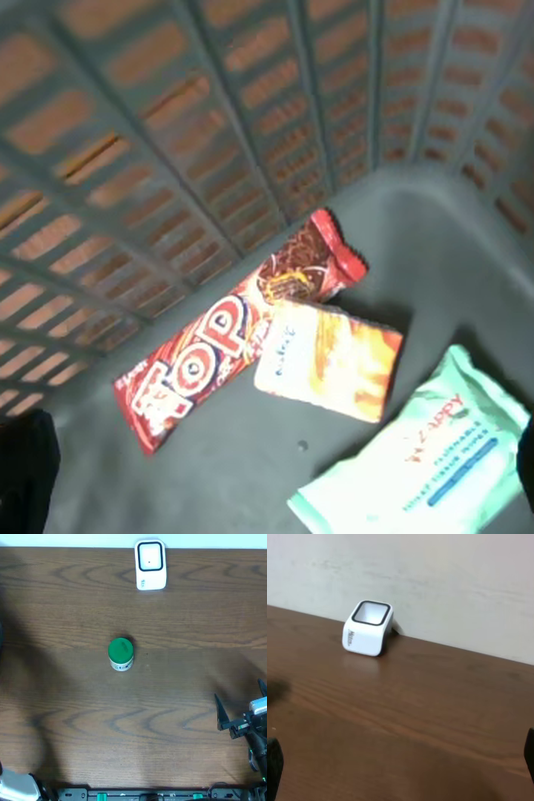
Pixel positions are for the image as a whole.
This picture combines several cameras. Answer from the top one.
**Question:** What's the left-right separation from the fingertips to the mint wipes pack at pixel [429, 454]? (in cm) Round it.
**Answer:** Best guess: 8 cm right.

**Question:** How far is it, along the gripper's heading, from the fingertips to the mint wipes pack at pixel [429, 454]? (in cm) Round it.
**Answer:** 11 cm more.

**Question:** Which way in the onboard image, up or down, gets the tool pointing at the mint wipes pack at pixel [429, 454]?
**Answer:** Looks like down.

